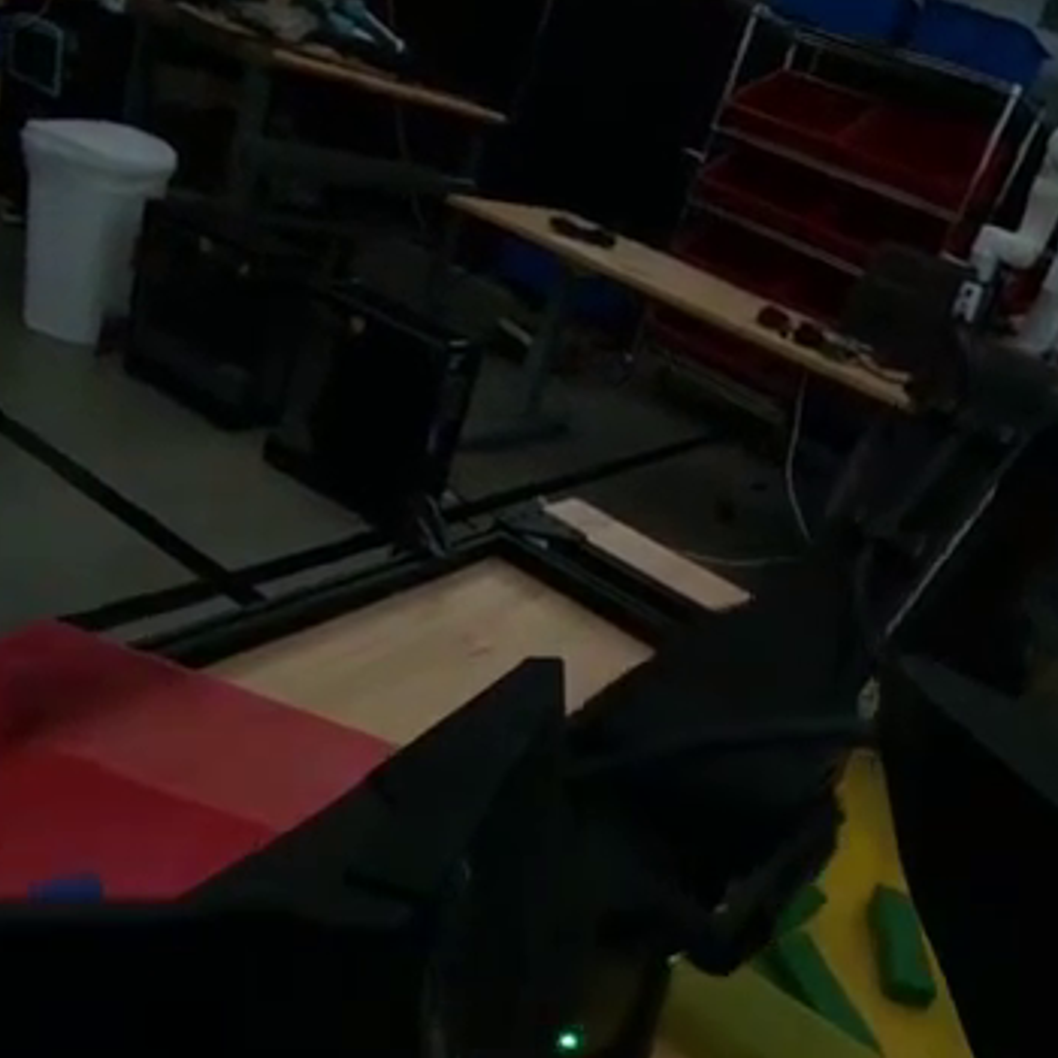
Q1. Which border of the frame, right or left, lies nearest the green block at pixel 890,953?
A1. right

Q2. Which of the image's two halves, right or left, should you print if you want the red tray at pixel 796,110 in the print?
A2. right

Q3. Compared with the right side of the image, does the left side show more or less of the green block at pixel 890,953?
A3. less

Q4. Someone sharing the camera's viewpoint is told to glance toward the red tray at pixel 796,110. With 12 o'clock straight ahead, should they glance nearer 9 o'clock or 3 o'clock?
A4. 3 o'clock

